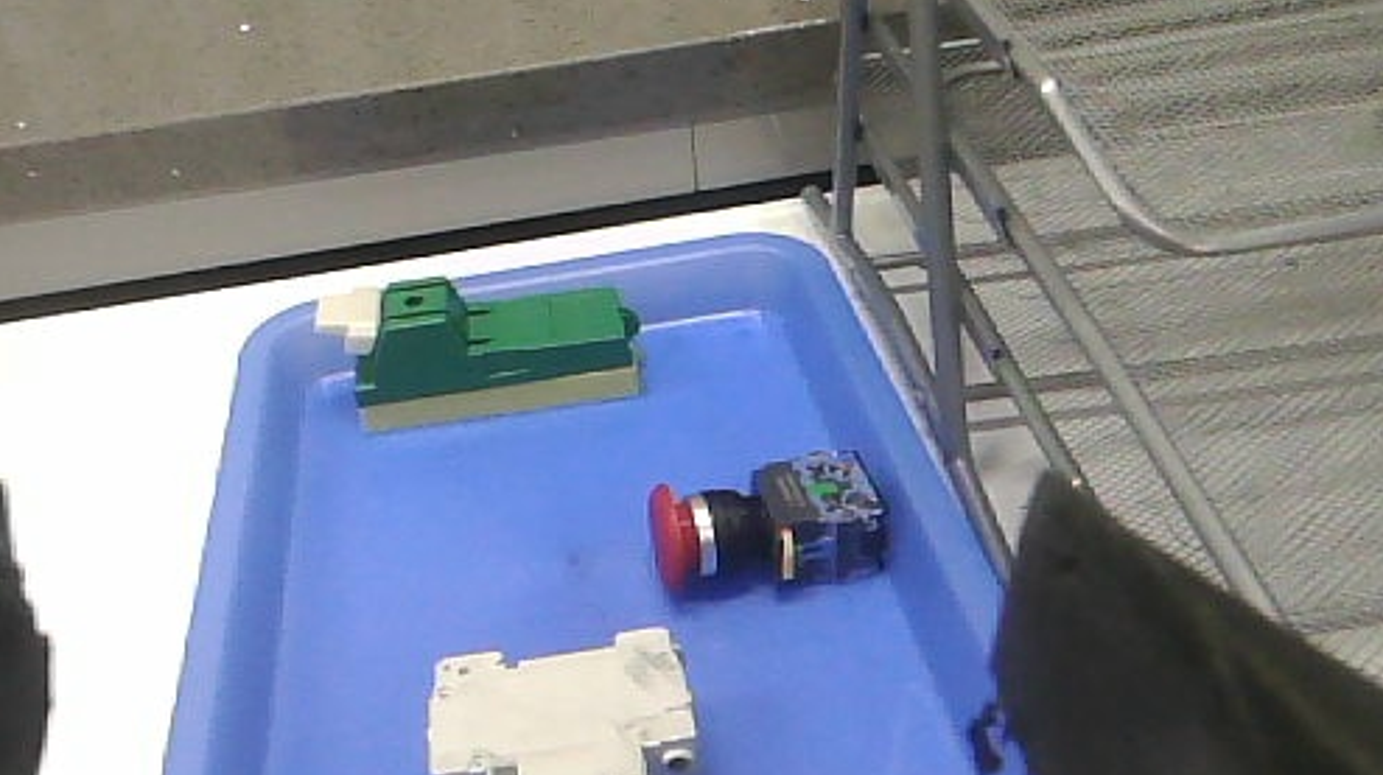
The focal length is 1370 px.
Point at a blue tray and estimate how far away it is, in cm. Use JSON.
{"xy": [382, 555], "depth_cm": 51.7}
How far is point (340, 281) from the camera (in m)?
0.69
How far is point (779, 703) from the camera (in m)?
0.43
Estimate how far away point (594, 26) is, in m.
0.68
